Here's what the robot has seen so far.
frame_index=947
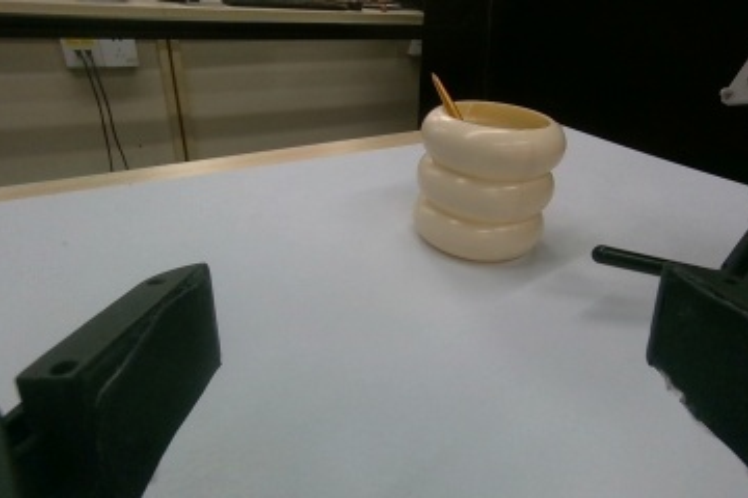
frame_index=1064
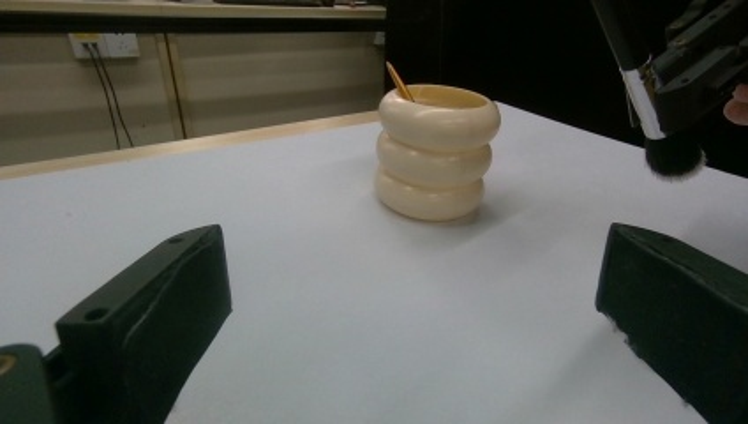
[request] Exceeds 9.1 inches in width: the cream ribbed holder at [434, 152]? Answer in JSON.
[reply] {"result": false}
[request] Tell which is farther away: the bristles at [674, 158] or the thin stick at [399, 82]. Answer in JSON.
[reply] {"result": "thin stick"}
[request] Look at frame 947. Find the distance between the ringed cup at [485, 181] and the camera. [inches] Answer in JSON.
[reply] {"result_in": 12.0}
